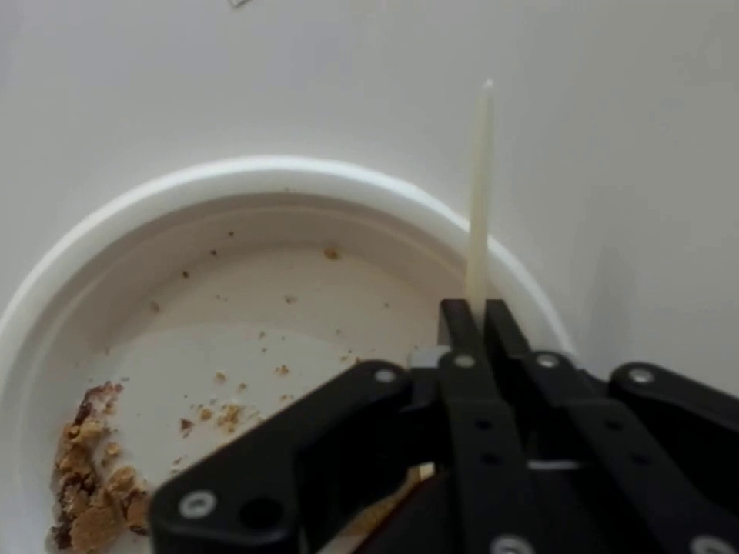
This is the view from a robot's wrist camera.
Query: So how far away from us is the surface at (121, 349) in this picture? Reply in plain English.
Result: It's 208mm away.
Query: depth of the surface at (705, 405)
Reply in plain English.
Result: The surface at (705, 405) sits about 110mm away.
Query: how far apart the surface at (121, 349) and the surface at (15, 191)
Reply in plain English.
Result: Around 69mm.
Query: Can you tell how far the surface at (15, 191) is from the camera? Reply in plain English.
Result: 206mm.
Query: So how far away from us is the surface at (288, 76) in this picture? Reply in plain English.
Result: Looks like 205mm.
